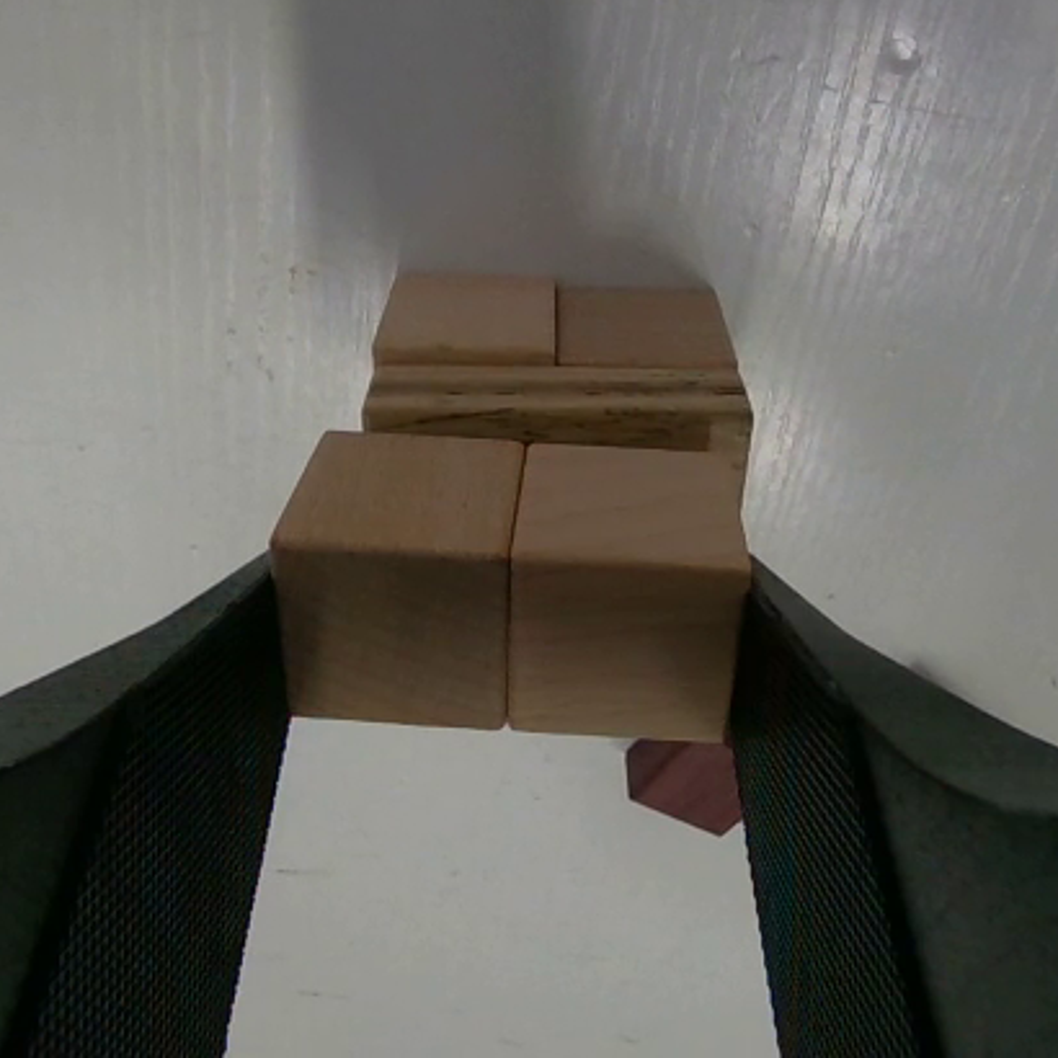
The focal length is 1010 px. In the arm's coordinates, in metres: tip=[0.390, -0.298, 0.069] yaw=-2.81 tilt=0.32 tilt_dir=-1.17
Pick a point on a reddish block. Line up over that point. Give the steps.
Reddish block: at (685, 780)
Spot straight below the gripper: (510, 565)
Offset right in the picture ≈ 0.038 m
Offset up in the picture ≈ -0.103 m
Picture right, in the arm's axes = (cos(yaw), sin(yaw)) = (cos(-2.81), sin(-2.81)) = (-0.946, -0.326)
Picture up, in the arm's axes = (-sin(yaw), cos(yaw)) = (0.326, -0.946)
Move = offset right × picture right + offset up × picture up = 0.038 × (-0.946, -0.326) + (-0.103) × (0.326, -0.946) = (-0.070, 0.085) m
New position = tip + move = (0.390, -0.298) + (-0.070, 0.085) = (0.320, -0.213) m
Distance to move = √((-0.070)² + 0.085²) = 0.110 m
Lined up before moving (within 0.02 m)? 0.110 ≥ 0.02, so no
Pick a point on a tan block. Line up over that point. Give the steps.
Tan block: at (396, 527)
Spot straight below the gripper: (510, 565)
Offset right in the picture ≈ -0.014 m
Offset up in the picture ≈ 0.017 m
Picture right, in the arm's axes = (cos(yaw), sin(yaw)) = (cos(-2.81), sin(-2.81)) = (-0.946, -0.326)
Picture up, in the arm's axes = (-sin(yaw), cos(yaw)) = (0.326, -0.946)
Move = offset right × picture right + offset up × picture up = -0.014 × (-0.946, -0.326) + 0.017 × (0.326, -0.946) = (0.019, -0.012) m
New position = tip + move = (0.390, -0.298) + (0.019, -0.012) = (0.409, -0.310) m
Distance to move = √(0.019² + (-0.012)²) = 0.022 m
Lined up before moving (within 0.02 m)? 0.022 ≥ 0.02, so no
